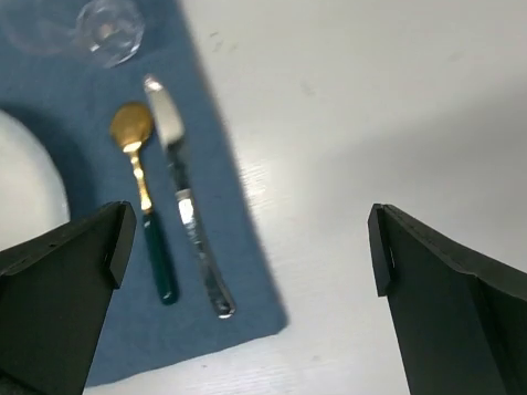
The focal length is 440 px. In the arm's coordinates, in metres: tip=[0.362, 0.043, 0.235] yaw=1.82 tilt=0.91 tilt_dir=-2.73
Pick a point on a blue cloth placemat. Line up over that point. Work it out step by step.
Blue cloth placemat: at (65, 100)
Where the gripper would land: (314, 187)
Error right in the image ≈ -0.229 m
Error up in the image ≈ 0.080 m
Image right, in the arm's axes = (cos(yaw), sin(yaw)) = (cos(1.82), sin(1.82)) = (-0.247, 0.969)
Image up, in the arm's axes = (-sin(yaw), cos(yaw)) = (-0.969, -0.247)
Move = error right × image right + error up × image up = -0.229 × (-0.247, 0.969) + 0.080 × (-0.969, -0.247) = (-0.021, -0.242) m
Target = tip + move = (0.362, 0.043) + (-0.021, -0.242) = (0.341, -0.199) m
Length of the move = √((-0.021)² + (-0.242)²) = 0.243 m
Lined up already (within 0.02 m)? 0.243 ≥ 0.02, so no
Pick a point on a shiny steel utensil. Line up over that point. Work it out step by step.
Shiny steel utensil: at (169, 123)
Where the gripper would land: (314, 187)
Error right in the image ≈ -0.127 m
Error up in the image ≈ 0.056 m
Image right, in the arm's axes = (cos(yaw), sin(yaw)) = (cos(1.82), sin(1.82)) = (-0.247, 0.969)
Image up, in the arm's axes = (-sin(yaw), cos(yaw)) = (-0.969, -0.247)
Move = error right × image right + error up × image up = -0.127 × (-0.247, 0.969) + 0.056 × (-0.969, -0.247) = (-0.023, -0.137) m
Target = tip + move = (0.362, 0.043) + (-0.023, -0.137) = (0.339, -0.094) m
Length of the move = √((-0.023)² + (-0.137)²) = 0.139 m
Lined up already (within 0.02 m)? 0.139 ≥ 0.02, so no
